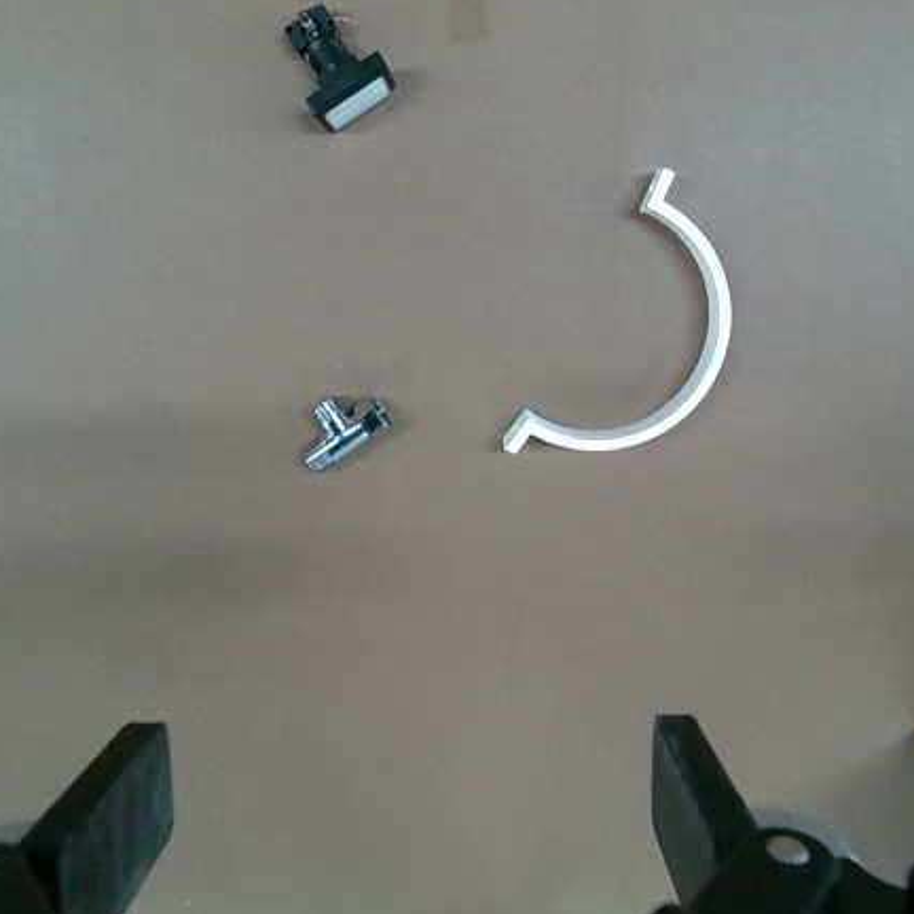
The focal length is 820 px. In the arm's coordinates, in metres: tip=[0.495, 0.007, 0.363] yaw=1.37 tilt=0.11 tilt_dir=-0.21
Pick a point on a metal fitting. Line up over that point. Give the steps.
Metal fitting: pixel (356, 424)
Spot straight below the gripper: (451, 409)
Gap right in the picture: about -0.059 m
Gap up in the picture: about -0.005 m
Picture right, in the arm's axes = (cos(yaw), sin(yaw)) = (cos(1.37), sin(1.37)) = (0.199, 0.980)
Picture up, in the arm's axes = (-sin(yaw), cos(yaw)) = (-0.980, 0.199)
Move = gap right * picture right + gap up * picture up = -0.059 * (0.199, 0.980) + (-0.005) * (-0.980, 0.199) = (-0.007, -0.059) m
Target = tip + move = (0.495, 0.007) + (-0.007, -0.059) = (0.488, -0.052) m
Distance to move = sqrt((-0.007)^2 + (-0.059)^2) = 0.059 m
Lined up before moving (within 0.02 m)? 0.059 >= 0.02, so no
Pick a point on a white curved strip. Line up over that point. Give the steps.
White curved strip: pixel (680, 407)
Spot straight below the gripper: (451, 409)
Gap right in the picture: about 0.143 m
Gap up in the picture: about 0.001 m
Picture right, in the arm's axes = (cos(yaw), sin(yaw)) = (cos(1.37), sin(1.37)) = (0.199, 0.980)
Picture up, in the arm's axes = (-sin(yaw), cos(yaw)) = (-0.980, 0.199)
Move = gap right * picture right + gap up * picture up = 0.143 * (0.199, 0.980) + 0.001 * (-0.980, 0.199) = (0.027, 0.140) m
Target = tip + move = (0.495, 0.007) + (0.027, 0.140) = (0.522, 0.147) m
Distance to move = sqrt(0.027^2 + 0.140^2) = 0.143 m
Lined up before moving (within 0.02 m)? 0.143 >= 0.02, so no
